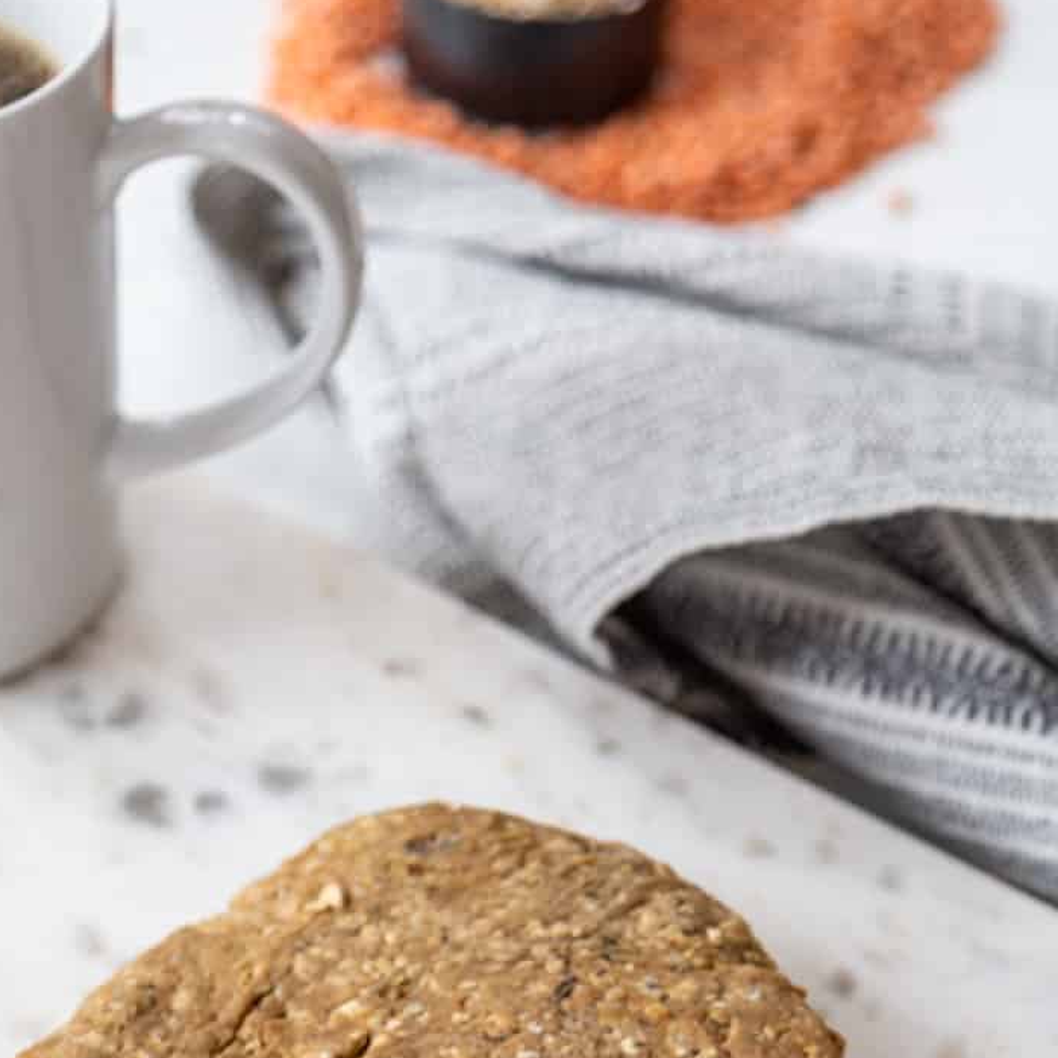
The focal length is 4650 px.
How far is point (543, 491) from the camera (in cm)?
78.7
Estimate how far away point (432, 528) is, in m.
0.811
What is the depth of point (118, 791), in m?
0.751
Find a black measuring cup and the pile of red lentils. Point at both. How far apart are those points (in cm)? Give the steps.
Black measuring cup: at (637, 32), depth ≈ 93.0 cm
Pile of red lentils: at (737, 49), depth ≈ 97.0 cm
Gap across the image ≈ 2.6 cm
Depth gap = 97.0 - 93.0 = 4.0 cm
Straight-line distance = √(gap across the image² + depth gap²) = √(2.6² + 4.0²) = 4.8 cm
